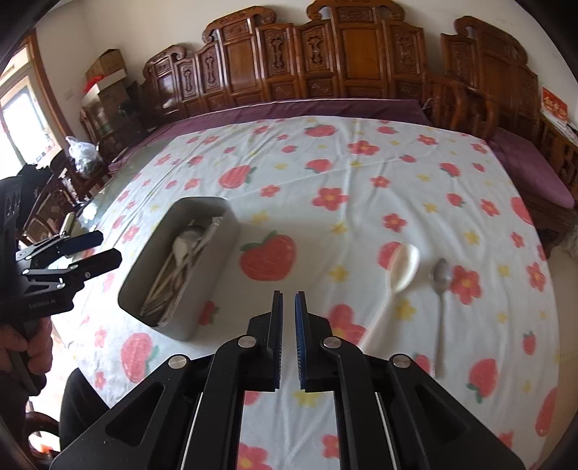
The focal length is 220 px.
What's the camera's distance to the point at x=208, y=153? ~55.5cm
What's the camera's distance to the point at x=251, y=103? ~117.8cm
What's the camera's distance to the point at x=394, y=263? ~24.4cm
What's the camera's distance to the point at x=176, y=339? ~23.2cm
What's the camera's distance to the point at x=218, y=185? ~43.8cm
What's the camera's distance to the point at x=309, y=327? ~9.1cm
